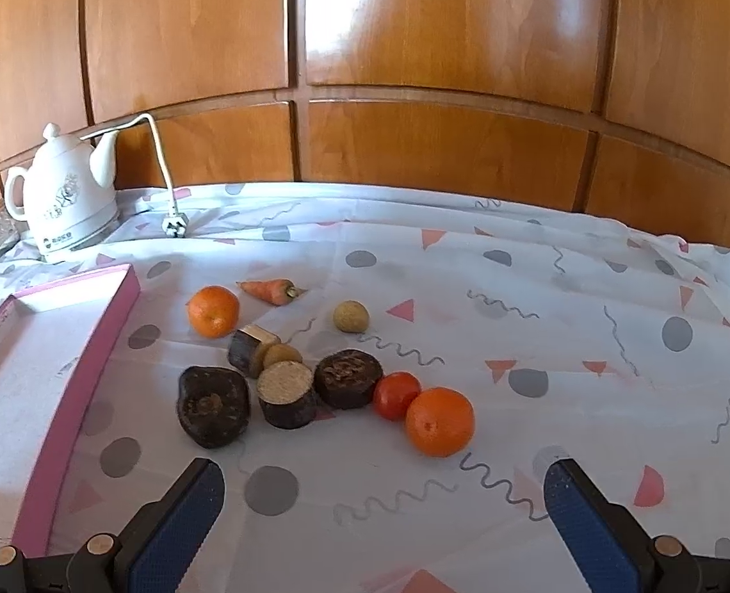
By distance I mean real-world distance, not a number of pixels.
the point at (310,160) to the point at (401,555) dist ... 47.7 cm.
depth order the point at (594,309) vs the point at (310,160) - farther ... The point at (310,160).
depth reading for the point at (602,77) ... 38.3 cm.
further back: the point at (107,141) or the point at (401,555) ... The point at (107,141).
camera range to the point at (321,169) ... 51.5 cm.
the point at (481,295) camera range ... 35.1 cm.
direct distance the point at (321,169)–the point at (594,309) ... 38.0 cm.
est. distance the point at (602,77) to the point at (481,295) ... 35.1 cm.
